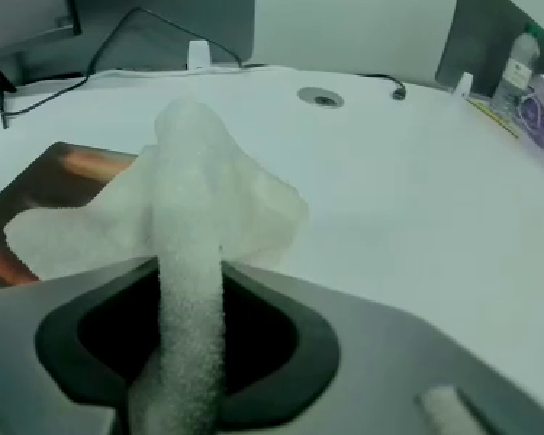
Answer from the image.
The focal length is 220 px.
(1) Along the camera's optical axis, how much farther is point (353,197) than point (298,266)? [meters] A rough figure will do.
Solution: 0.04
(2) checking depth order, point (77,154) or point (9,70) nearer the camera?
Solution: point (77,154)
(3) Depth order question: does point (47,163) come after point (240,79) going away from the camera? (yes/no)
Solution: no
